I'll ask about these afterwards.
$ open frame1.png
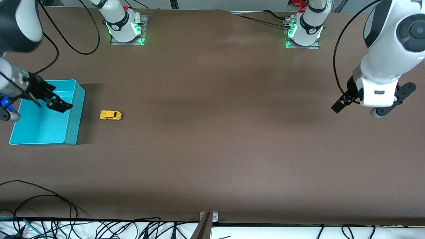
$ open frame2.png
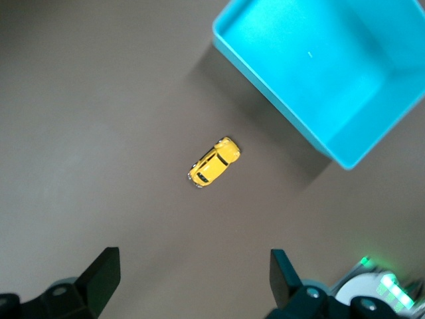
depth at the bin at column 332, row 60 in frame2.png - 479 mm.
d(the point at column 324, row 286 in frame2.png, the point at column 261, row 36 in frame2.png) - 581 mm.
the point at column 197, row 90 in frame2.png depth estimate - 465 mm.
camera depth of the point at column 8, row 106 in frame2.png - 431 mm.
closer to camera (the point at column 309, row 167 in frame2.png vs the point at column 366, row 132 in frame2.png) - The point at column 366, row 132 in frame2.png.
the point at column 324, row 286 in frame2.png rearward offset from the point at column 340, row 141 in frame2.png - 124 mm.
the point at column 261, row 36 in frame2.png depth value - 453 mm.
